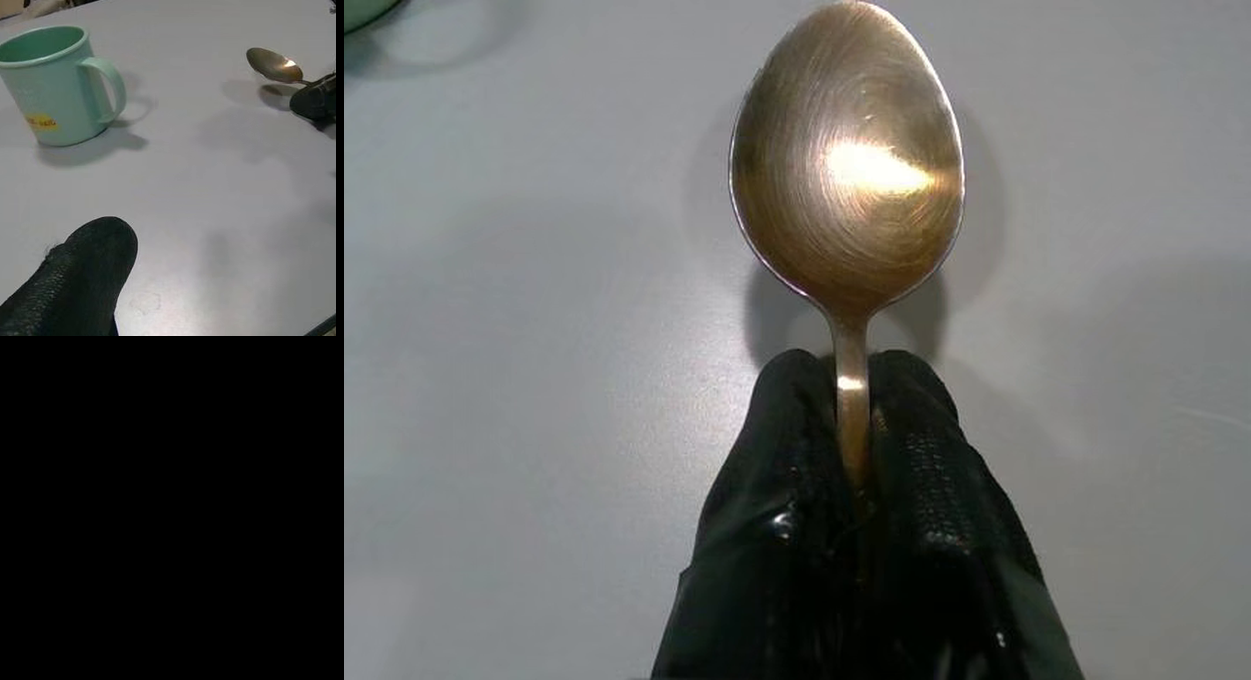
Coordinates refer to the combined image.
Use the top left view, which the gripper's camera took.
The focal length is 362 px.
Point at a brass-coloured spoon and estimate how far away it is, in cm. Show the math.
Location: (276, 65)
Edge pixels: (246, 54), (303, 79)
Size in pixels = sqrt((303 - 246)**2 + (79 - 54)**2) = 62 px
Actual size ~ 5.9 cm
Distance = focal length * actual size / size in pixels = 362 * 5.9 / 62 = 34.4 cm
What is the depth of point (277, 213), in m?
0.24
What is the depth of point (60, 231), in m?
0.25
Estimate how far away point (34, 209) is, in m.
0.27
